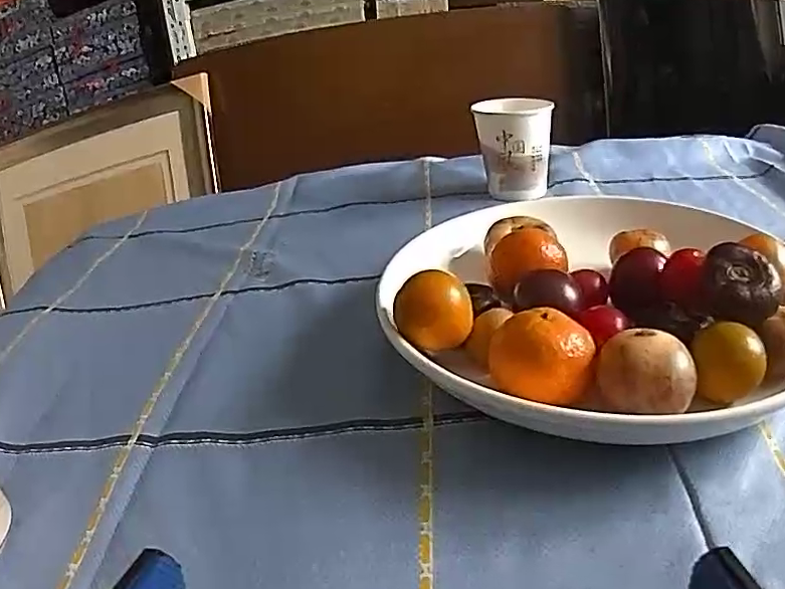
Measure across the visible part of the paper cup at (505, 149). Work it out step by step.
Actual span ≈ 6.0 cm
Edges: (480, 149), (549, 149)
Apparent span = 549 − 480 = 69 px
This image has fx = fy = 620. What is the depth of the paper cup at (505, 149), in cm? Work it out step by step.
Distance = focal length × actual span ÷ apparent span = 620 × 6.0 ÷ 69 = 53.9 cm
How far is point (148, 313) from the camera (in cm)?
42.7
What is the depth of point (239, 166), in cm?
128.1
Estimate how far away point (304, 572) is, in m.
0.23
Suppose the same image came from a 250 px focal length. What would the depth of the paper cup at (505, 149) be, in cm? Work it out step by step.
Distance = focal length × actual span ÷ apparent span = 250 × 6.0 ÷ 69 = 21.7 cm
